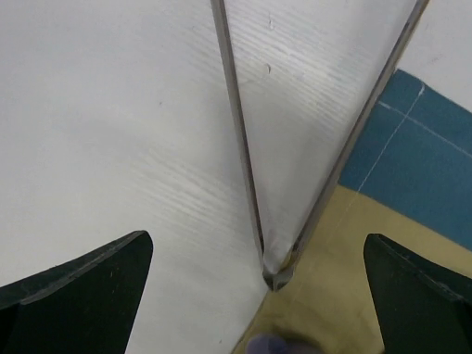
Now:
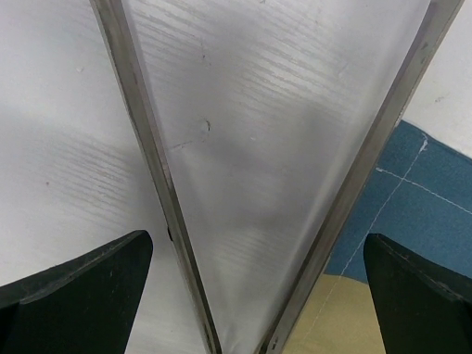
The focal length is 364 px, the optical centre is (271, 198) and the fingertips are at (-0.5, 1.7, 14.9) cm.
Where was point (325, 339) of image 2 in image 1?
[345, 246]
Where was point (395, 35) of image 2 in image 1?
[398, 12]
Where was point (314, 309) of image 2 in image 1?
[335, 217]
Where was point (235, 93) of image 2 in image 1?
[289, 48]
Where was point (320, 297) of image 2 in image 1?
[340, 208]
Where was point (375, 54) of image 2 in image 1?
[384, 25]
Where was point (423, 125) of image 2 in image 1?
[421, 77]
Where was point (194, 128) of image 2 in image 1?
[259, 71]
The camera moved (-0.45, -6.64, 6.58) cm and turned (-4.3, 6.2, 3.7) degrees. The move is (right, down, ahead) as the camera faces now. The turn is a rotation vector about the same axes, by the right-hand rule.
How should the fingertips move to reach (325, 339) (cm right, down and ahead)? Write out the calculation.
In image 1: (345, 246)
Lens distortion: small
With the camera's turn undone = (345, 246) rotated by (4.3, -6.2, -3.7) degrees = (306, 214)
Parallax in y = 214 - 339 = -125 px
Pixels from centre = 214 - 198 = 16 px
Depth = (focal length × move down - pixels from centre × move ahead) / parallax = (364 × (-6.64) - 16 × 6.58) / (-125) = (-2416.96 - 105.28) / (-125) = -2522.24 / (-125) = 20.2 cm
Right of the camera = (x - centre x) × depth / focal length = (325 - 271) × 20.2 / 364 = 3.0 cm
Down from the camera = (y - centre y) × depth / focal length = (339 - 198) × 20.2 / 364 = 7.8 cm
Offset = (right, down, depth) - fingertips = (3.0, 7.8, 20.2) - (-0.5, 1.7, 14.9) = (3.5, 6.1, 5.3) cm
Between the fingers? no
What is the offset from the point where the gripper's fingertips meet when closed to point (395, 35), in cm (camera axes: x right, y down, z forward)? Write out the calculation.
In image 1: (398, 12)
Lens distortion: small
With the camera's turn undone = (398, 12) rotated by (4.3, -6.2, -3.7) degrees = (347, -24)
Parallax in y = -24 - 35 = -59 px
Pixels from centre = -24 - 198 = -222 px
Depth = (focal length × move down - pixels from centre × move ahead) / parallax = (364 × (-6.64) - (-222) × 6.58) / (-59) = (-2416.96 - (-1460.76)) / (-59) = -956.2 / (-59) = 16.2 cm
Right of the camera = (x - centre x) × depth / focal length = (395 - 271) × 16.2 / 364 = 5.5 cm
Down from the camera = (y - centre y) × depth / focal length = (35 - 198) × 16.2 / 364 = -7.3 cm
Offset = (right, down, depth) - fingertips = (5.5, -7.3, 16.2) - (-0.5, 1.7, 14.9) = (6.0, -9.0, 1.3) cm
Between the fingers? no
